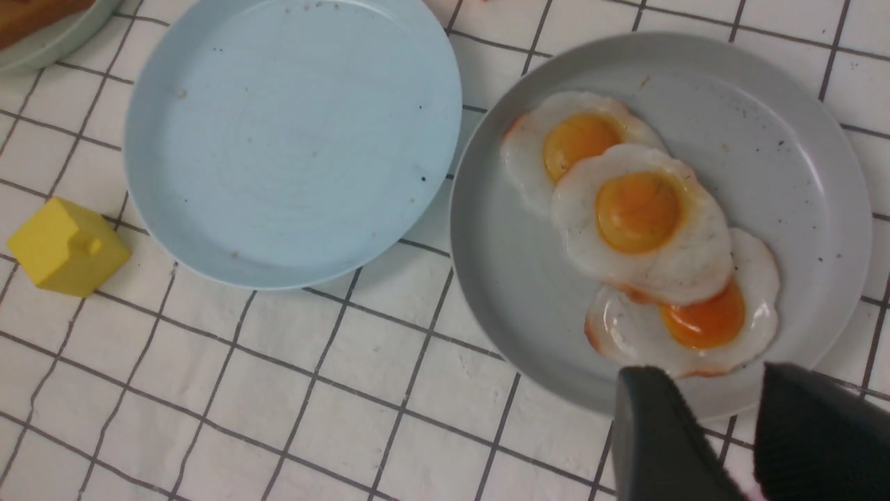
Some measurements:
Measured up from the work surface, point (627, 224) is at 23 mm.
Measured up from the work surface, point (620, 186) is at 22 mm.
